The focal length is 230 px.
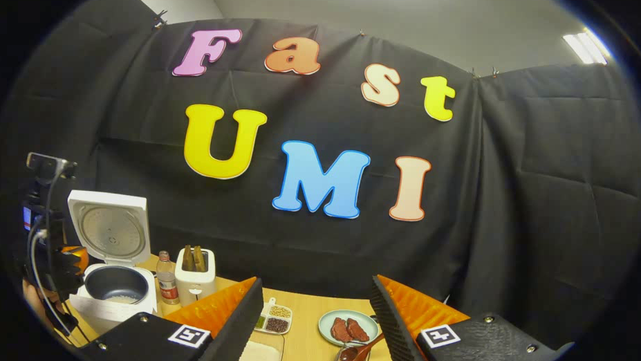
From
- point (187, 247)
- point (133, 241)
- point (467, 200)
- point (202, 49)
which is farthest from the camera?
point (467, 200)

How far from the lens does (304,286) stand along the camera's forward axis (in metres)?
0.86

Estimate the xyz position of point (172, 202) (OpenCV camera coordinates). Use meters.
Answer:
(-0.594, 0.093, 0.747)

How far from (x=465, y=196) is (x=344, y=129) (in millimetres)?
668

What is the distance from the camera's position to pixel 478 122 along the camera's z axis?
902 mm

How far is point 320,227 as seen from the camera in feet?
2.81

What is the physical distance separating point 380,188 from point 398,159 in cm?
15.9

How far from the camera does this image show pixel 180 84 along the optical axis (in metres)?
0.71

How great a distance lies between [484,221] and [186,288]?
1129mm

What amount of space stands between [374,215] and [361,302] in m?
0.42

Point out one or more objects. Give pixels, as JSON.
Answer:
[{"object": "rice tray", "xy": [258, 356]}]

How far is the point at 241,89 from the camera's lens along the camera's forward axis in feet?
2.52

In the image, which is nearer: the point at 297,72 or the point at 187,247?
the point at 187,247

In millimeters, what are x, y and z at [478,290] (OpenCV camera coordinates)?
(678, 522, 650)

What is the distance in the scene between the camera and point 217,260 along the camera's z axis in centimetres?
80.4

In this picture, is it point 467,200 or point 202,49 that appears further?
point 467,200

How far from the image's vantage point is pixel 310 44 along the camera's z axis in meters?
0.81

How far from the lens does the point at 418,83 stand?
90.7 cm
